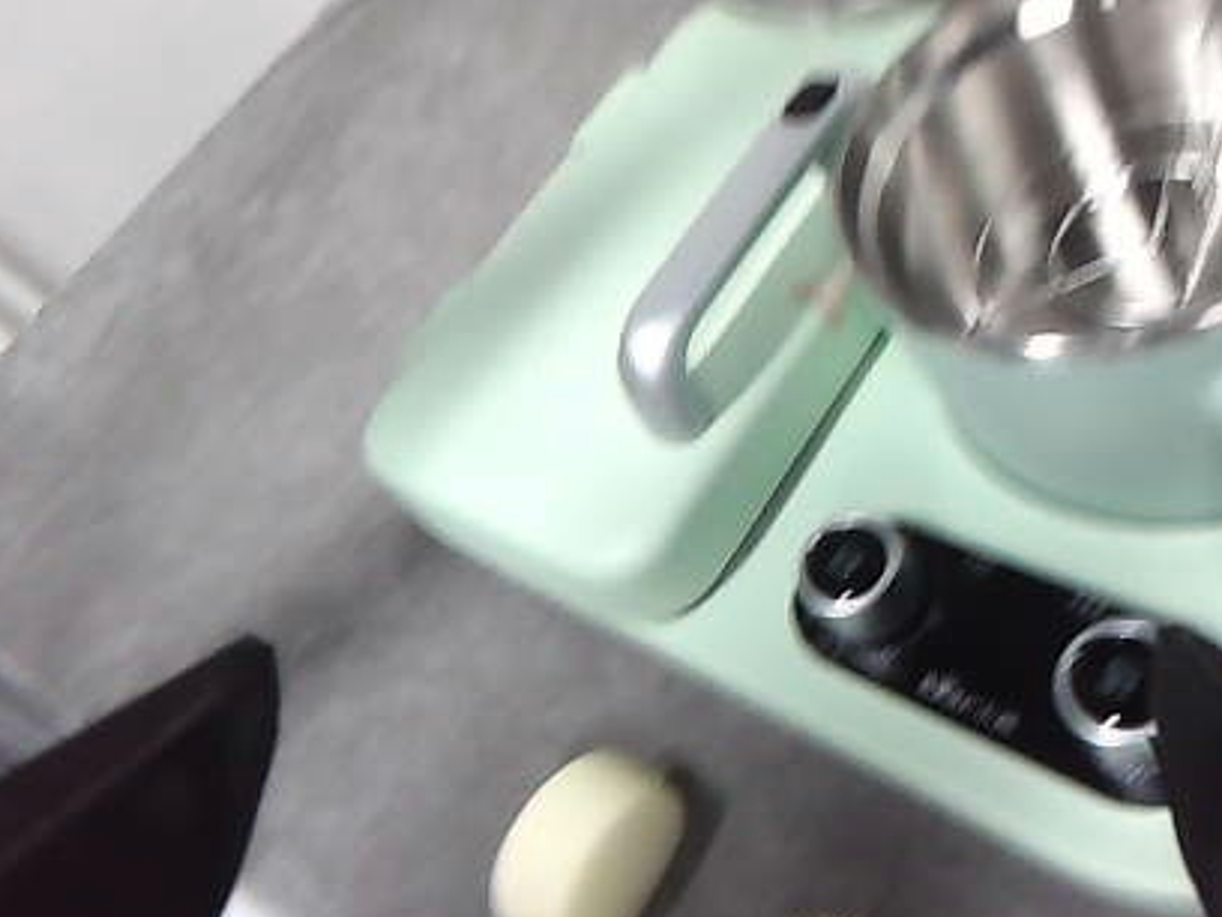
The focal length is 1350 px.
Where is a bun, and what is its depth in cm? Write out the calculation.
Pixel: (588, 855)
Opposite edges: (522, 813), (654, 900)
Span in the image = sqrt((654 - 522)^2 + (900 - 813)^2) = 158 px
Physical span: about 5.1 cm
Distance = focal length * physical span / span in the image = 1350 * 5.1 / 158 = 43.6 cm
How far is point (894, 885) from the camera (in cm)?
40.1
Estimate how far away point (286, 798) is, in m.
0.526
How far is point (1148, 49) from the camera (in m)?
0.379
